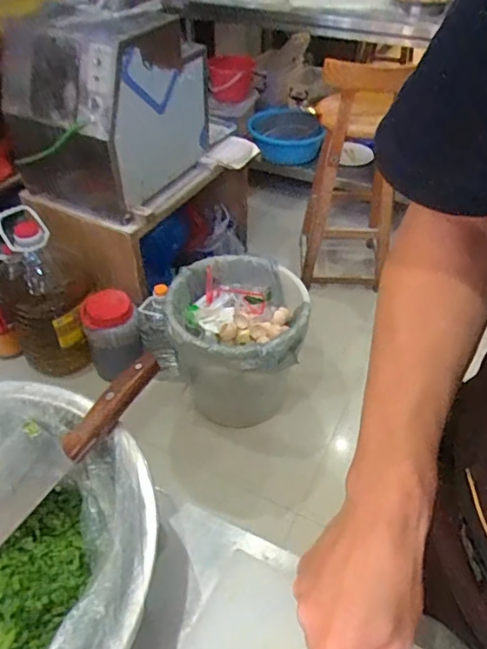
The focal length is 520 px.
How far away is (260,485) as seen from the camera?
4.334 ft

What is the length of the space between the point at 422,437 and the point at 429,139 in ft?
0.637

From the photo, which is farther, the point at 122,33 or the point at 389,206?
the point at 389,206

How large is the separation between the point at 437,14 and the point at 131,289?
50.44 inches

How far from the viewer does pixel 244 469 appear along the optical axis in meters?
1.341

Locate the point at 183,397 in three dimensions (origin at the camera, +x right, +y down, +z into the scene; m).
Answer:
(-0.169, 0.203, 1.463)

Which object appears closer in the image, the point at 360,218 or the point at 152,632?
the point at 152,632

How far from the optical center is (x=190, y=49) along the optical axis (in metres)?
1.289

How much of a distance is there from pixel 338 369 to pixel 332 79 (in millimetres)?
798

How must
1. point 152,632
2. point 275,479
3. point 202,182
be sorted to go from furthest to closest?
1. point 202,182
2. point 275,479
3. point 152,632

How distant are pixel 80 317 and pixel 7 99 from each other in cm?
55.3

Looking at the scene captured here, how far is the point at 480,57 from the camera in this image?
286mm

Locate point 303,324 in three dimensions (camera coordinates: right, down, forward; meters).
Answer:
(0.145, -0.001, 1.269)

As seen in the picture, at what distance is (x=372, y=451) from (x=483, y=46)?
0.853 ft

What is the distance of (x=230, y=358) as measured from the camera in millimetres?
1191

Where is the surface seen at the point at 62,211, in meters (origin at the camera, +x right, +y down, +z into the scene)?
(-0.472, -0.293, 1.346)

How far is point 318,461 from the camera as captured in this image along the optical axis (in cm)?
135.2

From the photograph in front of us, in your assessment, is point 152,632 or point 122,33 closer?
point 152,632

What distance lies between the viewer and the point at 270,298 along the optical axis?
139.4cm

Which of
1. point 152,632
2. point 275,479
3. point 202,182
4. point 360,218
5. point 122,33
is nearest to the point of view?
point 152,632

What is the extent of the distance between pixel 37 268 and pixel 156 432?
0.538m

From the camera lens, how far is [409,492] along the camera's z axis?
1.148ft

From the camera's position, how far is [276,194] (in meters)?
2.037
